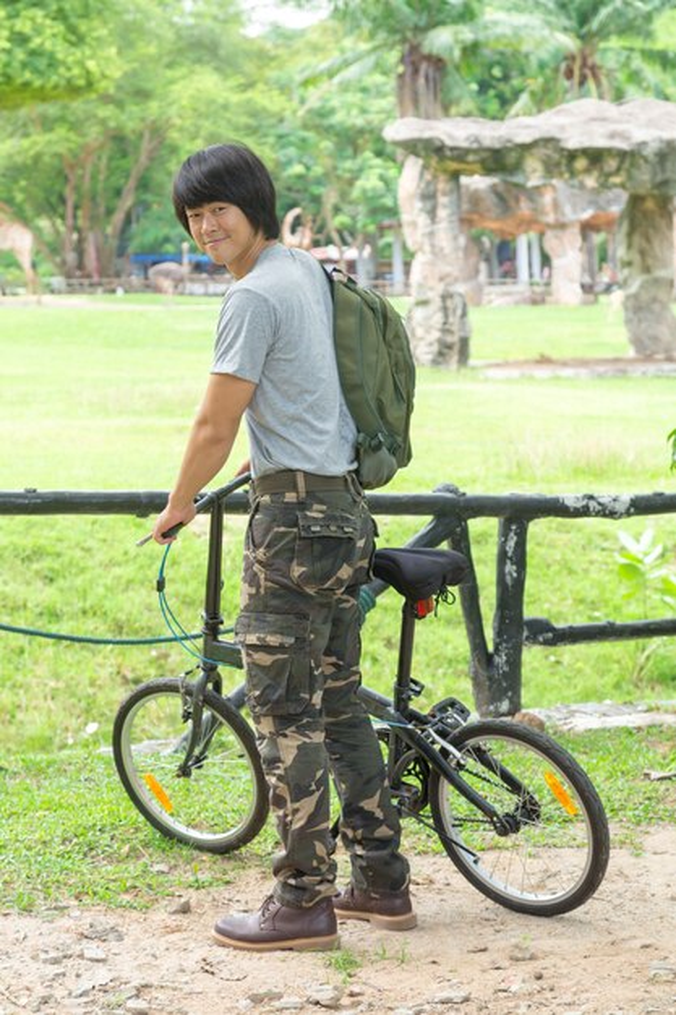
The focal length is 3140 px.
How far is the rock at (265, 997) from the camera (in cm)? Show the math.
Endpoints: (248, 1000), (283, 993)
True span ≈ 8.3 cm
Span in pixels = √((283 − 248)² + (1000 − 993)²) = 36 px
Depth = focal length × true span ÷ span in pixels = 3140 × 8.3 ÷ 36 = 723.9 cm
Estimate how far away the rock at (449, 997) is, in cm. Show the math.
Endpoints: (430, 998), (470, 997)
True span ≈ 9.3 cm
Span in pixels = √((470 − 430)² + (998 − 997)²) = 40 px
Depth = focal length × true span ÷ span in pixels = 3140 × 9.3 ÷ 40 = 730.1 cm
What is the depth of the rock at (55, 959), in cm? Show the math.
Endpoints: (41, 959), (72, 957)
True span ≈ 7.6 cm
Span in pixels = √((72 − 41)² + (959 − 957)²) = 31 px
Depth = focal length × true span ÷ span in pixels = 3140 × 7.6 ÷ 31 = 769.8 cm
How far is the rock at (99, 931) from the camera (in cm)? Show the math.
Endpoints: (81, 929), (123, 937)
True span ≈ 11.1 cm
Span in pixels = √((123 − 81)² + (937 − 929)²) = 43 px
Depth = focal length × true span ÷ span in pixels = 3140 × 11.1 ÷ 43 = 810.6 cm
